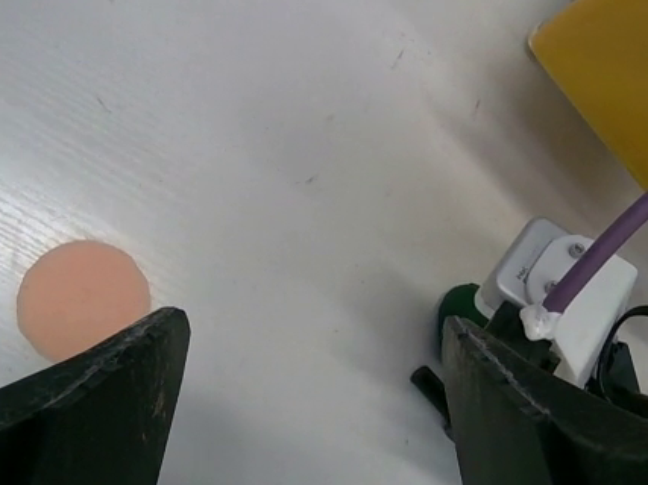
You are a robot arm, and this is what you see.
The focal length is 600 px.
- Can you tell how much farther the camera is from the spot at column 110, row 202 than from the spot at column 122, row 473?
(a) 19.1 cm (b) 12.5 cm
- (a) 19.1 cm
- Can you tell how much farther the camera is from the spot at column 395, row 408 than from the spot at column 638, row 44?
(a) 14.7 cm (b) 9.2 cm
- (b) 9.2 cm
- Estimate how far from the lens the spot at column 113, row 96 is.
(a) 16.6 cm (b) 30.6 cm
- (b) 30.6 cm
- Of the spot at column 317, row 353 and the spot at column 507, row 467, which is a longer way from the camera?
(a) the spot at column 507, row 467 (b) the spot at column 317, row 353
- (b) the spot at column 317, row 353
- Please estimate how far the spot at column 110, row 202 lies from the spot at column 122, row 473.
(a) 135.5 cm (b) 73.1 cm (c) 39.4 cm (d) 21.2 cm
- (d) 21.2 cm
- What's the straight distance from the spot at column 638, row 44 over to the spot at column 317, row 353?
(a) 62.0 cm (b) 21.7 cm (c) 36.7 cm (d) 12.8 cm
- (b) 21.7 cm
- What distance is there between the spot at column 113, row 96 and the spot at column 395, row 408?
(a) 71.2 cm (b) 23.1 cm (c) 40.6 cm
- (b) 23.1 cm
